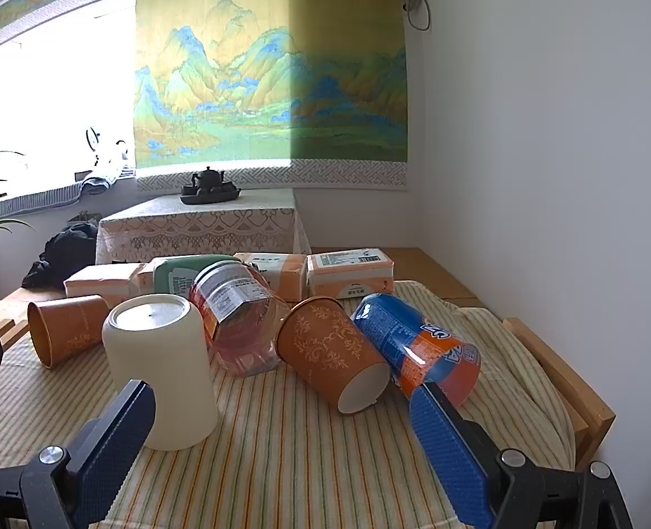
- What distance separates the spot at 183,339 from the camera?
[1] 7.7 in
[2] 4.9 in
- [1] 7.7 in
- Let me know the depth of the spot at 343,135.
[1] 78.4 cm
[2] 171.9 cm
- [2] 171.9 cm
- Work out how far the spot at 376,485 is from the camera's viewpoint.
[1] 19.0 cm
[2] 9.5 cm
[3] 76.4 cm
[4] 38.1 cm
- [1] 19.0 cm
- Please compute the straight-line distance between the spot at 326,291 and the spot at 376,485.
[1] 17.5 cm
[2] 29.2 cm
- [2] 29.2 cm
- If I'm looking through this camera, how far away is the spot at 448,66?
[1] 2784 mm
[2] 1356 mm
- [2] 1356 mm
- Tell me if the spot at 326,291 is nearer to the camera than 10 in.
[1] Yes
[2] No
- [2] No
